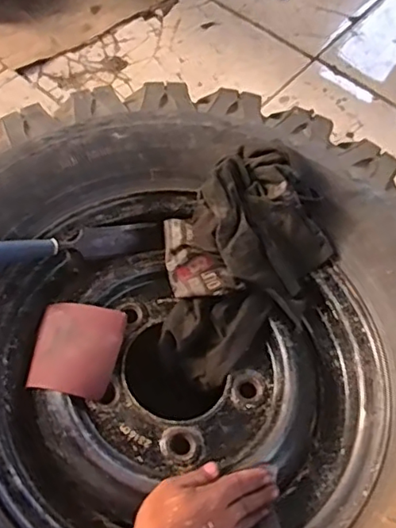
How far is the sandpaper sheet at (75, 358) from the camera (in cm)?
63.6
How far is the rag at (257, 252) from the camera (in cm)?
65.5
